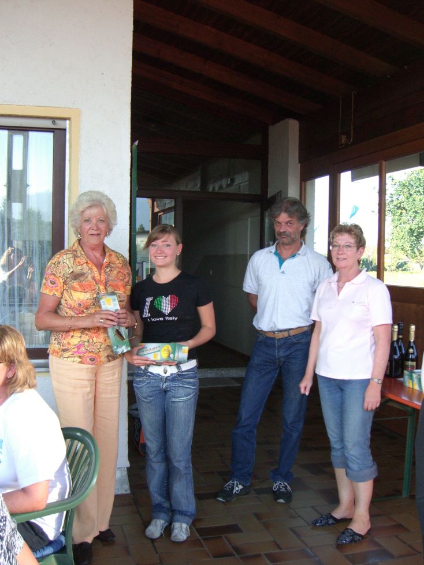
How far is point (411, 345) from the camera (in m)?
3.636
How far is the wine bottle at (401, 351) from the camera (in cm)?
372.0
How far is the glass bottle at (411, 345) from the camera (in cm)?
368.0
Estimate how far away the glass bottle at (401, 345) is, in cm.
372.0
